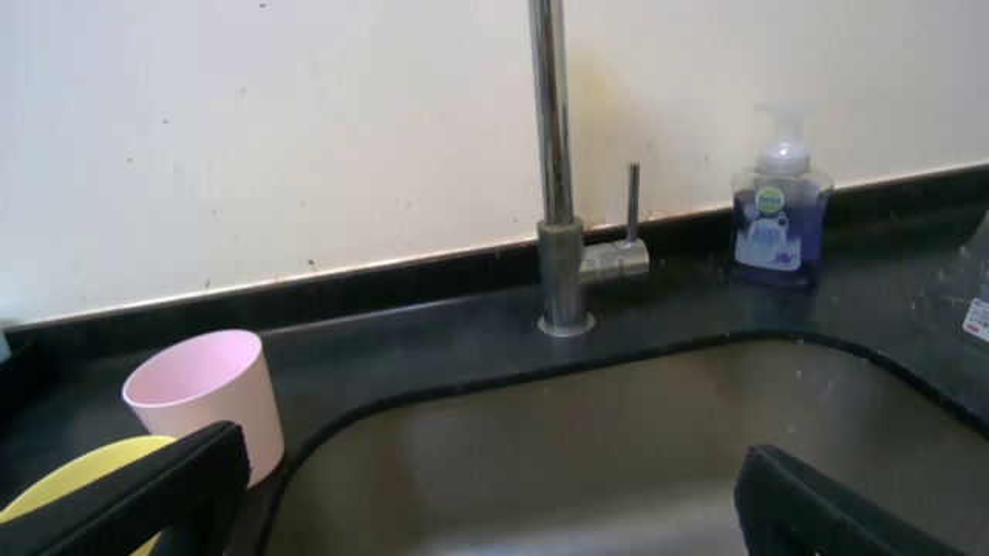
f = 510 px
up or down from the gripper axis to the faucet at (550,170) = down
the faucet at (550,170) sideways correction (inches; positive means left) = -1.6
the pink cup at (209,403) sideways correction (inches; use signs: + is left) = 6.4
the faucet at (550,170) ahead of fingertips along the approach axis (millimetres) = 318
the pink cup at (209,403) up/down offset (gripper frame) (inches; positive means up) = -4.8
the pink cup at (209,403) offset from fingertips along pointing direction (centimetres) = 14.3
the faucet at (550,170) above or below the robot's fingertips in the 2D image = above
